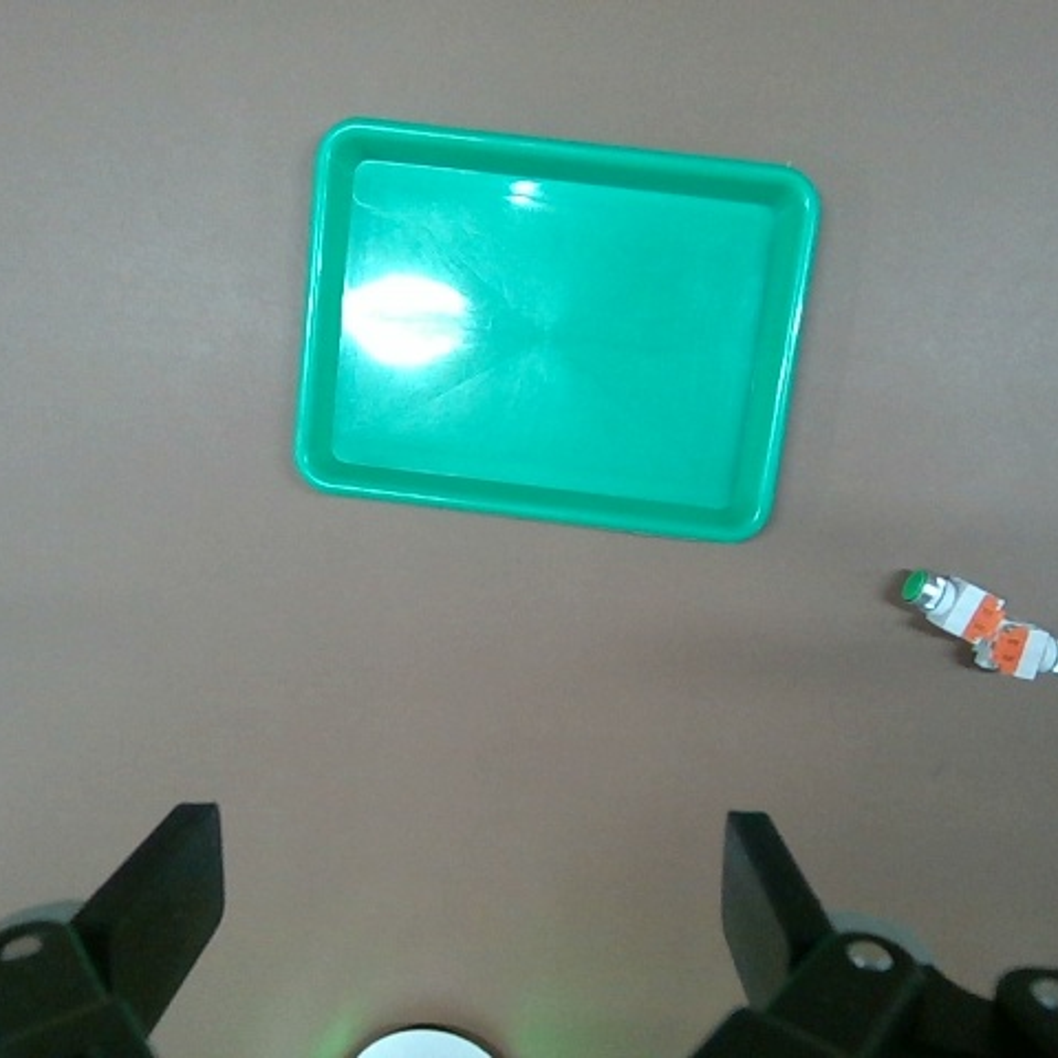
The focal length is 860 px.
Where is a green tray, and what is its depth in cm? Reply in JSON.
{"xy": [552, 331], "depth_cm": 60.5}
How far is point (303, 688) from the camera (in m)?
0.656
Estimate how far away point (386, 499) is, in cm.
60.5
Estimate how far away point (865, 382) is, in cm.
60.3
